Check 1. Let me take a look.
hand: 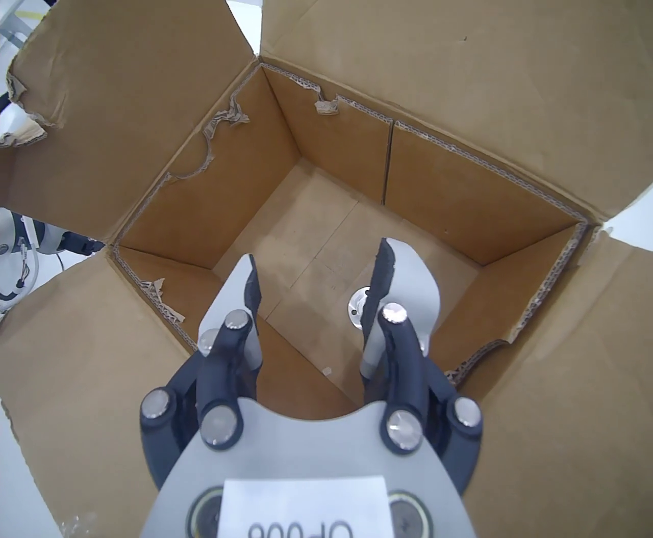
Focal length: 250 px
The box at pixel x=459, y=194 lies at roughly 8 inches from the camera.
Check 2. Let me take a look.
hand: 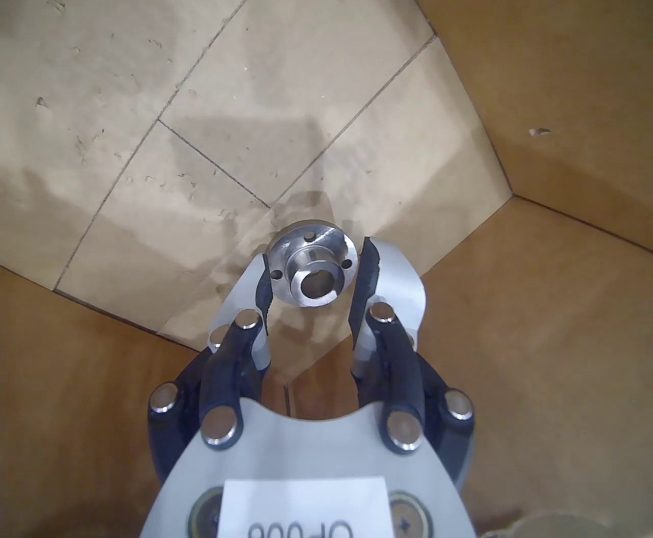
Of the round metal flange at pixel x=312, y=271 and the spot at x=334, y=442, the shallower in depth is the spot at x=334, y=442.
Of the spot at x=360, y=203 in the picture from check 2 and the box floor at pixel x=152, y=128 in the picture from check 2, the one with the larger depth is the spot at x=360, y=203 in the picture from check 2.
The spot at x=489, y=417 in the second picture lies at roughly 4 inches from the camera.
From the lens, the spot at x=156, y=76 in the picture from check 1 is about 7 inches away.
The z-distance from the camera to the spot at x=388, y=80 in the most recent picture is 4 inches.
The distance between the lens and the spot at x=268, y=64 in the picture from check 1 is 9 inches.
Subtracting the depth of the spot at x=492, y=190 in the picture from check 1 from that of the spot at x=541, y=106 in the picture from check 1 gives -2 inches.
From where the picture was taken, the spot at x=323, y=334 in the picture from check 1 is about 12 inches away.
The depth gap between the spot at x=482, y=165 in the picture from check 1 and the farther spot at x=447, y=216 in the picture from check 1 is 3 inches.
